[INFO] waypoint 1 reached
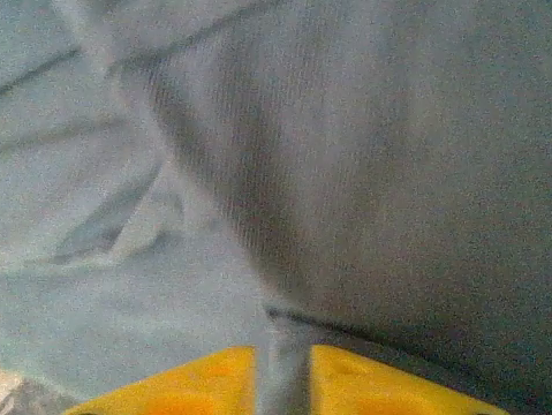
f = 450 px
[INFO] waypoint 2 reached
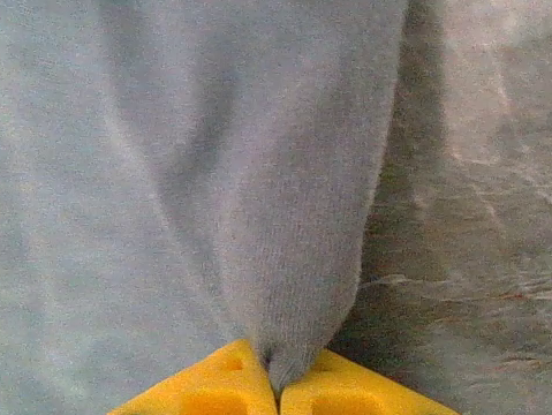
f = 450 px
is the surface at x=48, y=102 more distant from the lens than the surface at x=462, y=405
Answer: yes
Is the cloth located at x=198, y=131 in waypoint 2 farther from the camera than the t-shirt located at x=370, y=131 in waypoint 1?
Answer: yes
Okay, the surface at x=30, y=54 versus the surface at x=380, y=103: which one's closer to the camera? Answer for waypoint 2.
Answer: surface at x=380, y=103
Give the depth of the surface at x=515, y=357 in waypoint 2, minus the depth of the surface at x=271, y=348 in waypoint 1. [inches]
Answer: -1.1
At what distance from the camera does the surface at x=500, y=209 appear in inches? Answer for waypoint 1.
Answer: 3.4
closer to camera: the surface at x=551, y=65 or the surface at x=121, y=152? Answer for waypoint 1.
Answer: surface at x=551, y=65
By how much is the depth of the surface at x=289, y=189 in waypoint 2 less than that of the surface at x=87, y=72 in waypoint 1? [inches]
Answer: 1.8
